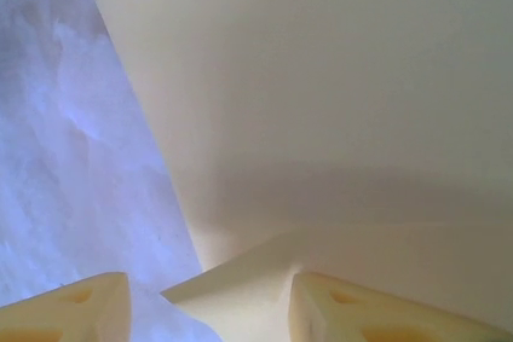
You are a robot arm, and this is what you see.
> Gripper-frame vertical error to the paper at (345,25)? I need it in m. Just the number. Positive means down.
-0.053
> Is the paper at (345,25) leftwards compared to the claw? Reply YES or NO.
NO
